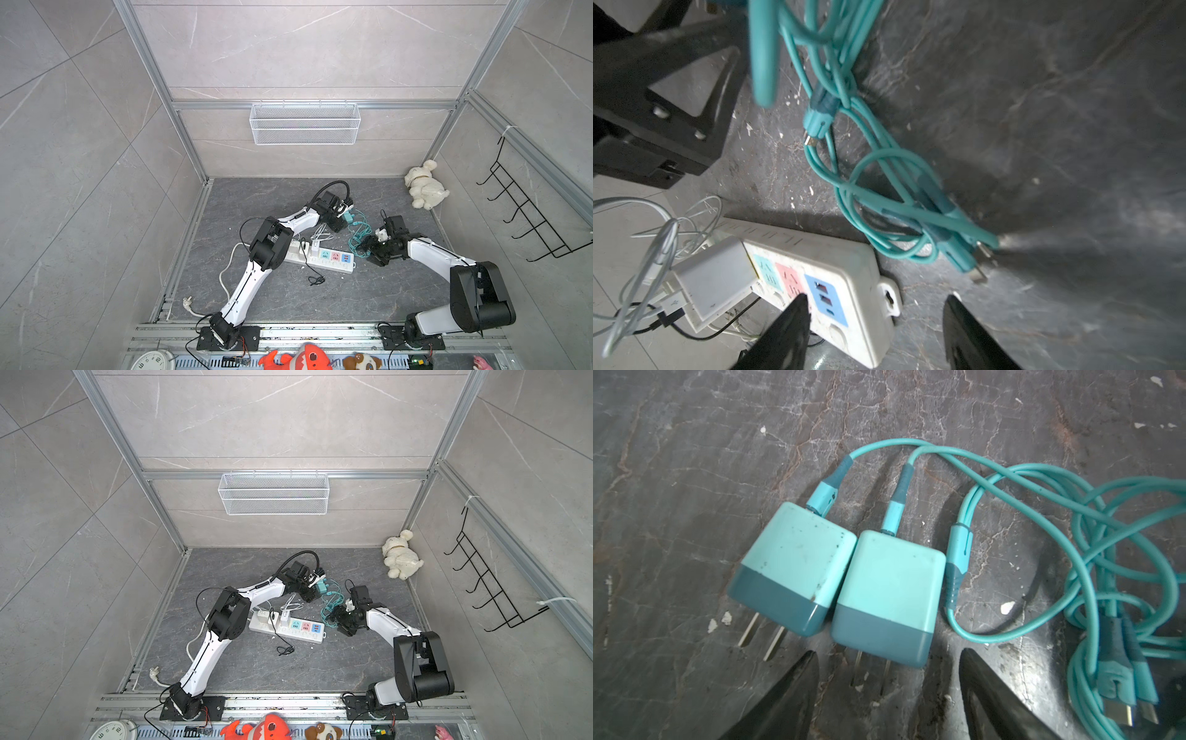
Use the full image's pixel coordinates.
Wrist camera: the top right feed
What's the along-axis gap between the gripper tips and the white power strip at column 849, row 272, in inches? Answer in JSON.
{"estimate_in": 1.1}
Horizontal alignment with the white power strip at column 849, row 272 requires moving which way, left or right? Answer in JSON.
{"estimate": "left"}
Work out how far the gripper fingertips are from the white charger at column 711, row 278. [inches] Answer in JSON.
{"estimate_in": 6.9}
